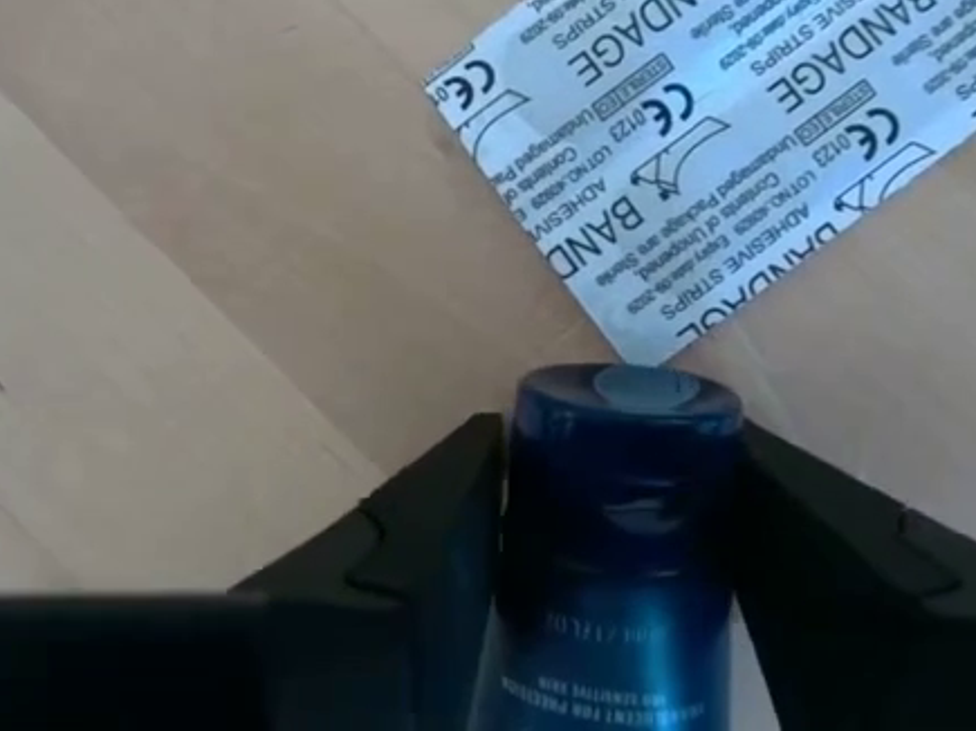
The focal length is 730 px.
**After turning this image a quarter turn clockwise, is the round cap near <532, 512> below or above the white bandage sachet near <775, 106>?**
above

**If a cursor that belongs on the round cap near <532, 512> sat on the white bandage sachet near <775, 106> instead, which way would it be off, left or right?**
right

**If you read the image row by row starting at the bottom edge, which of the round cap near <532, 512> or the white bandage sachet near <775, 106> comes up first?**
the round cap

